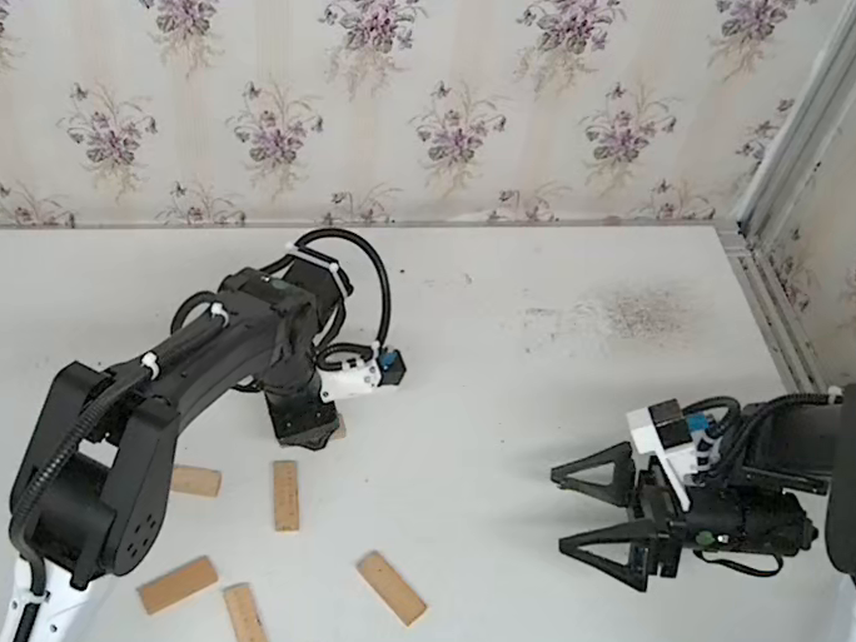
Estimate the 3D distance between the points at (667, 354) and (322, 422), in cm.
47.0
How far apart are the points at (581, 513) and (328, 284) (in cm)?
37.1
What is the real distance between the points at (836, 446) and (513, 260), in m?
0.639
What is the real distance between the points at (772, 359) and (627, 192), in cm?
29.2
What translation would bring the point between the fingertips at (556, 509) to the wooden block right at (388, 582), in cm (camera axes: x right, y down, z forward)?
-14.8, 8.7, 6.8
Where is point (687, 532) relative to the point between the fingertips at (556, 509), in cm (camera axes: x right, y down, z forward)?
9.6, 0.7, -6.0
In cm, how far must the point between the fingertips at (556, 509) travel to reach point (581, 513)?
14.0
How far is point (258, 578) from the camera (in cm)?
91.5
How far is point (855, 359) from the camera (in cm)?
107.6
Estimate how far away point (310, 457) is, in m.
0.996
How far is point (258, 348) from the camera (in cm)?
74.2
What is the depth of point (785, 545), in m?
0.792
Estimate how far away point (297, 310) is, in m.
0.784
